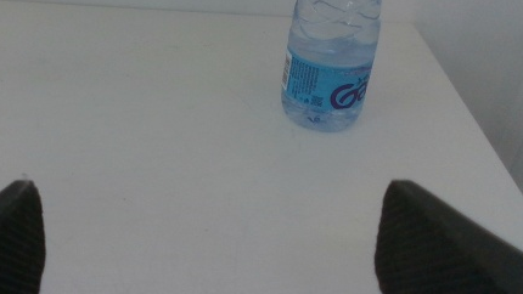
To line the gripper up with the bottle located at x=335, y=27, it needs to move 99 millimeters right.
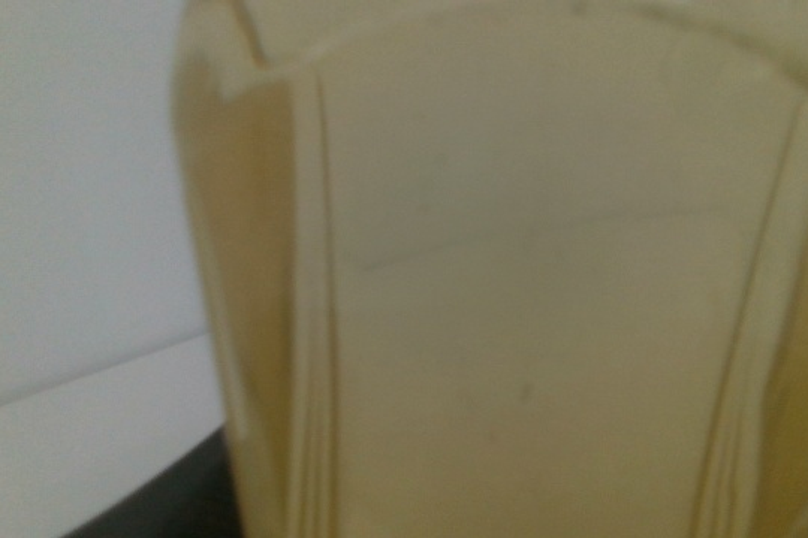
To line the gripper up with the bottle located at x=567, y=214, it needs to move 28 millimeters right.
